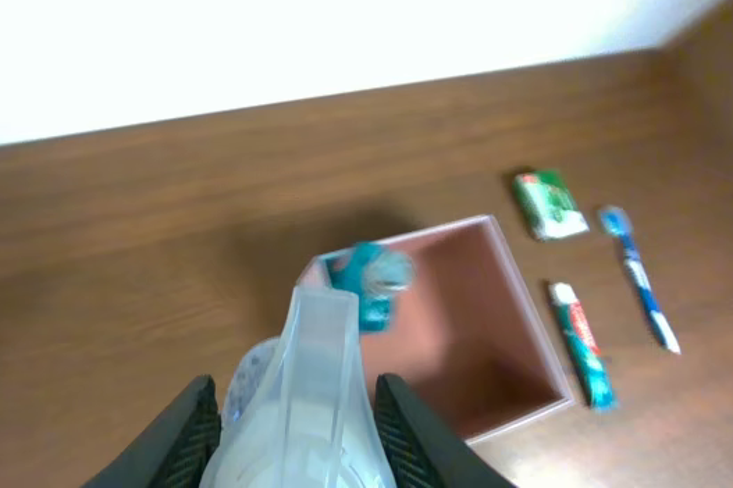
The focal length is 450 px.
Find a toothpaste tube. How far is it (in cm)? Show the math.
Position in the image: (573, 323)
Opposite edges: (560, 284), (604, 408)
Span in pixels = sqrt((604 - 560)^2 + (408 - 284)^2) = 132 px
Physical span: about 14.6 cm
Distance = focal length * physical span / span in pixels = 450 * 14.6 / 132 = 49.8 cm
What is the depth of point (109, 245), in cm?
48.4
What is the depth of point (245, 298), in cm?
48.9
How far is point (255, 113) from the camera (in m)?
0.575
